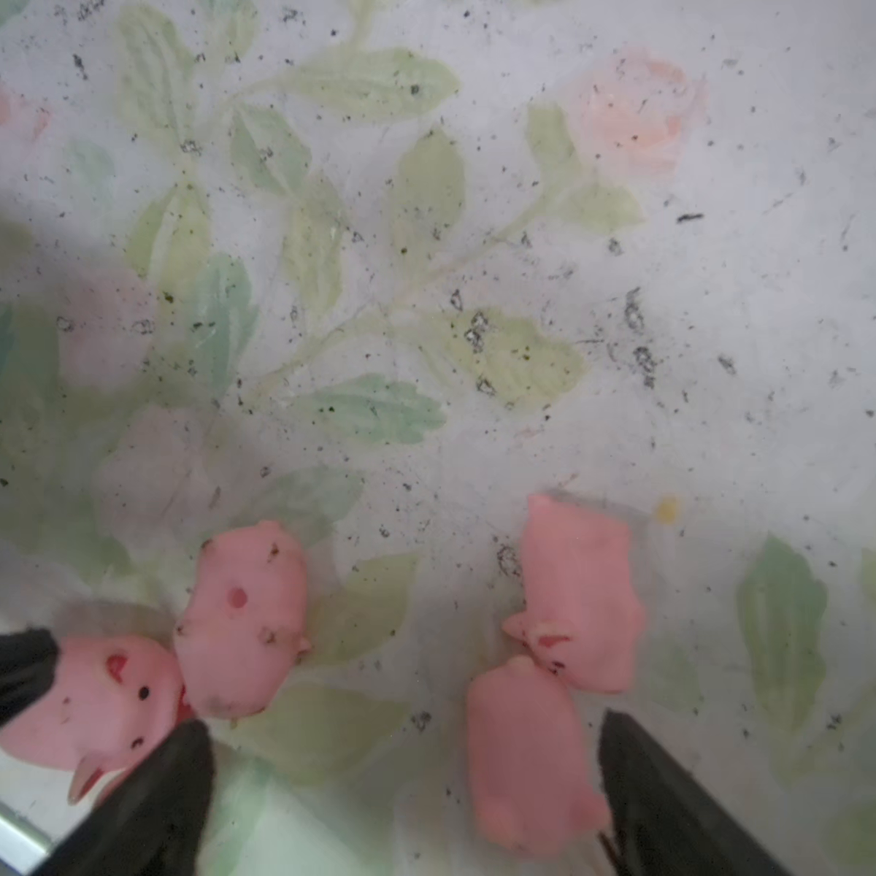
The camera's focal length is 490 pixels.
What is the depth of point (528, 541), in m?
0.138
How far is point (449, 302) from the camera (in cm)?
16.2
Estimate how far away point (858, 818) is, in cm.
14.3
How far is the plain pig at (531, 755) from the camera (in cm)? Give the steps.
True span: about 3.2 cm
Edge pixels: (468, 776), (585, 739)
Span in pixels = sqrt((585 - 468)^2 + (776 - 739)^2) = 123 px
Distance = focal length * true span / span in pixels = 490 * 3.2 / 123 = 12.7 cm
